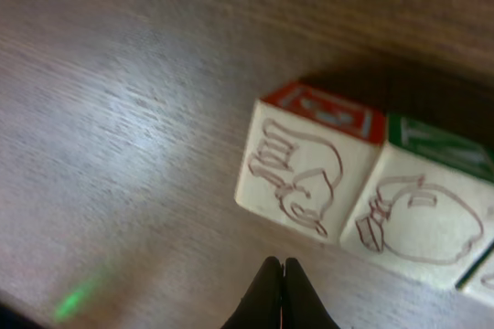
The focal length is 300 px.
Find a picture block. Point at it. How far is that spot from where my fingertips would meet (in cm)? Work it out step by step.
Where the fingertips would meet: pixel (279, 272), depth ≈ 9.5 cm
Picture block: pixel (442, 200), depth ≈ 6.2 cm
Ahead = object depth - fingertip depth = 6.2 - 9.5 = -3.3 cm
Right of the fingertips ≈ 3.4 cm
Down from the fingertips ≈ -2.7 cm
Distance = √(ahead² + right² + down²) = √((-3.3)² + 3.4² + (-2.7)²) = 5.5 cm
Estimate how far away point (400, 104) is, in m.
0.085
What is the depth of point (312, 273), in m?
0.124
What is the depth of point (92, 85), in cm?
12.1
